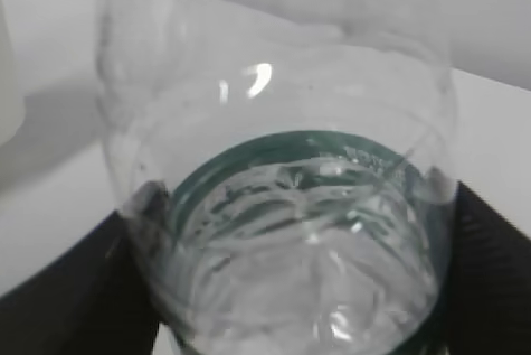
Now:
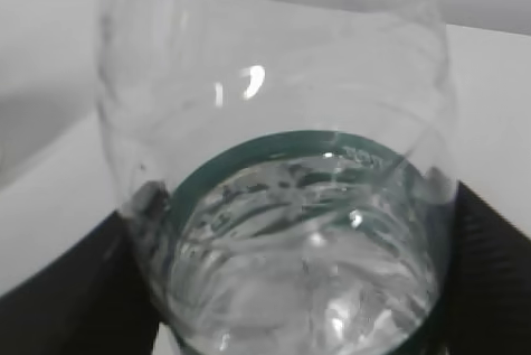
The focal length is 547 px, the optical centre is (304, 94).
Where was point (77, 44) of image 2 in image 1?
[103, 42]
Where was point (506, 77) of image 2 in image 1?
[514, 128]
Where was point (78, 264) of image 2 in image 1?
on the gripper
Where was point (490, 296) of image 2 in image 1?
on the gripper
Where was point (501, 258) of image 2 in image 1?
on the gripper
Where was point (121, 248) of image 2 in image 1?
on the gripper
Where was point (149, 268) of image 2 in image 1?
on the gripper
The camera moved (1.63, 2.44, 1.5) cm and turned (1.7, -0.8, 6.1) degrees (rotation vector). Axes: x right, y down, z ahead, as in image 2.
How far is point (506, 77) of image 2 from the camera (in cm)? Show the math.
Match in image 1: (514, 128)
Lens distortion: small
Without the rotation = (514, 128) rotated by (-1.7, 0.8, -6.1) degrees = (526, 121)
Shift in y = 121 - 77 = 44 px
Pixels from centre = 121 - 94 = 27 px
Depth = (focal length × move down - pixels from centre × move ahead) / shift = (547 × 2.44 - 27 × 1.5) / 44 = (1334.68 - 40.5) / 44 = 1294.18 / 44 = 29.4 cm
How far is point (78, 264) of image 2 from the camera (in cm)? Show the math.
Match in image 1: it moves with the camera, so can't triangulate
Estimated depth ≈ 8.4 cm
